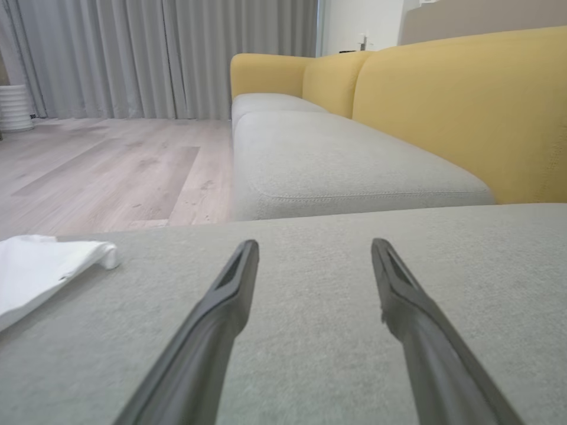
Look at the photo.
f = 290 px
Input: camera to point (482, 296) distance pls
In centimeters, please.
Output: 19.8 cm.
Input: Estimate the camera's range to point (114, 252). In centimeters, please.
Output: 24.5 cm.
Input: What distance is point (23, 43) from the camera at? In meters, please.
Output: 2.883 m.
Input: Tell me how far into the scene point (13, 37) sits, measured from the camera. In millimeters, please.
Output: 2854 mm.
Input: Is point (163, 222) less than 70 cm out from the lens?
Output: Nope.
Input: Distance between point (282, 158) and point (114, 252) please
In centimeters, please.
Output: 45.4 cm.
